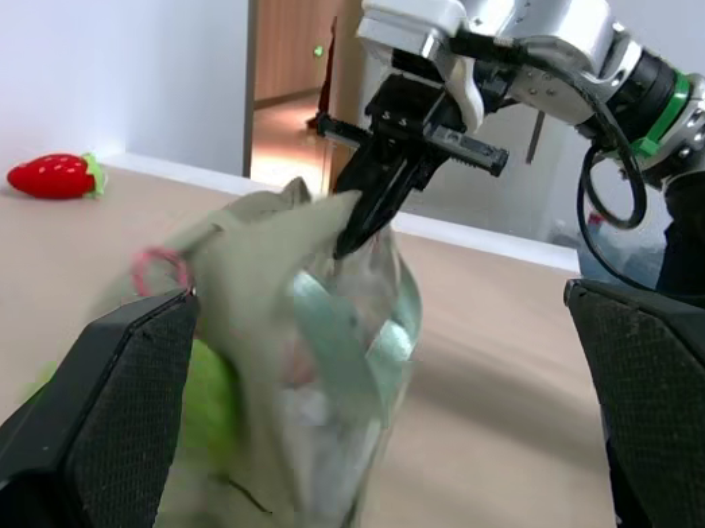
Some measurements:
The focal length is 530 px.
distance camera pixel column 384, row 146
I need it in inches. 11.8
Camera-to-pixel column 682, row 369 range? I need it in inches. 2.7
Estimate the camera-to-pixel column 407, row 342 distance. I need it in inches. 13.0
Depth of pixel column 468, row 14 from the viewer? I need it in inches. 11.8
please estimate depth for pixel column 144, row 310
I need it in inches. 3.3
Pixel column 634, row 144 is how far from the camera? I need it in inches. 13.3
